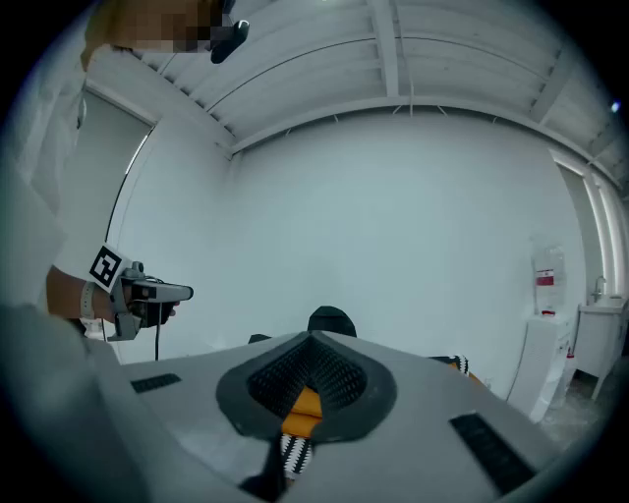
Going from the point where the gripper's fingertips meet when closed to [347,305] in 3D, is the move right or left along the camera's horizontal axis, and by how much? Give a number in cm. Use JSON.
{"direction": "right", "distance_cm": 21.4}

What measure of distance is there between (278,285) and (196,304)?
85.1 cm

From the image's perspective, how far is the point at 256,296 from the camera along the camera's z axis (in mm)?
1144

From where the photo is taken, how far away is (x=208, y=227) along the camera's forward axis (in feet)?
4.26

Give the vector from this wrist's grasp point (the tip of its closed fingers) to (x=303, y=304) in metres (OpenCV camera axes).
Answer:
(-0.076, 0.313, 0.902)

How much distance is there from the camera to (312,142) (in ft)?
4.00

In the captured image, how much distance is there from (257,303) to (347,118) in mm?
1892

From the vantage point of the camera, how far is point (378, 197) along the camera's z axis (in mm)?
946

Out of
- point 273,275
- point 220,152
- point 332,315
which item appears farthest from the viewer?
point 220,152

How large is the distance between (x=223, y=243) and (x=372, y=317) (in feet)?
4.92

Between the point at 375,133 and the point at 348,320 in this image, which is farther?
the point at 375,133

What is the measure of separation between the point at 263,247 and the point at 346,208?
0.72 metres

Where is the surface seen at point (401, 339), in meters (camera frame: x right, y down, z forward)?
(0.523, 0.529, 0.747)

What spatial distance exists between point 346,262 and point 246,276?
2.794 ft

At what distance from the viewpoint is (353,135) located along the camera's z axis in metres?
1.10

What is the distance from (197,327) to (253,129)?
2132 mm

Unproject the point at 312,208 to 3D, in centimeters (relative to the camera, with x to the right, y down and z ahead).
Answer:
(-2.2, -33.1, 110.3)

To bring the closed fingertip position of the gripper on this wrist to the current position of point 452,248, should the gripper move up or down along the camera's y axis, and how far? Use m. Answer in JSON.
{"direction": "up", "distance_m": 0.078}

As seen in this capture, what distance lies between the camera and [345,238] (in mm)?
985

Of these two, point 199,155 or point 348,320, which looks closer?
point 348,320

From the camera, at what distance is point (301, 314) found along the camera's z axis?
39.30 inches

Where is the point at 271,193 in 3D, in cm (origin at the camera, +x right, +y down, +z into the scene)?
(-39.2, -53.7, 126.7)

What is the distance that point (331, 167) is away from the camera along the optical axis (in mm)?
1110

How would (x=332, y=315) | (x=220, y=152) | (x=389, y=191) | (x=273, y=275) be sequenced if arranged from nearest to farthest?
(x=332, y=315), (x=389, y=191), (x=273, y=275), (x=220, y=152)

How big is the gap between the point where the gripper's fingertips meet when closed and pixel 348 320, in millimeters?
596

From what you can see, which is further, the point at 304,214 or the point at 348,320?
the point at 304,214

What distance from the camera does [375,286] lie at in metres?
0.86
